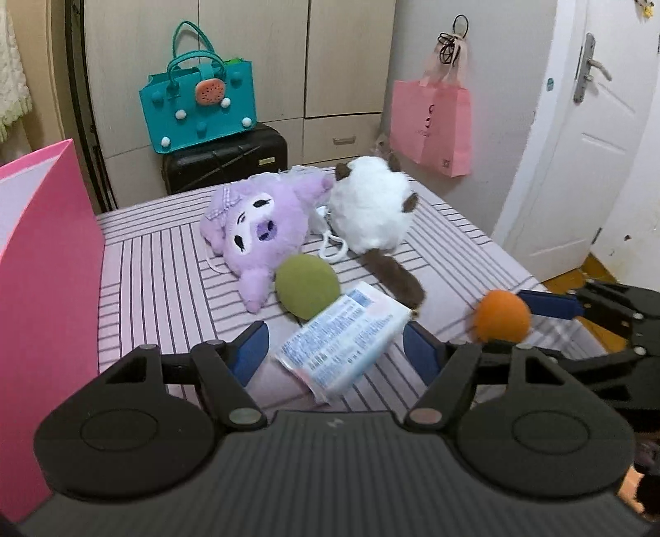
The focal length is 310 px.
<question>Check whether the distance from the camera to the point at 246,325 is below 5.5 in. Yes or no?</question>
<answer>No</answer>
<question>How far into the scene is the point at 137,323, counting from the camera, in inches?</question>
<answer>That's 7.3 in.</answer>
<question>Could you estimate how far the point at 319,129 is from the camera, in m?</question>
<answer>Its depth is about 1.086 m.</answer>
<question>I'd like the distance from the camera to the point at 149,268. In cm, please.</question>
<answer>Somewhere near 22.7 cm.</answer>
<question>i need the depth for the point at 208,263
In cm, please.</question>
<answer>I'd estimate 23.7 cm.</answer>
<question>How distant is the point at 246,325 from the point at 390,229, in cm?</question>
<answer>Just about 13.0 cm.</answer>
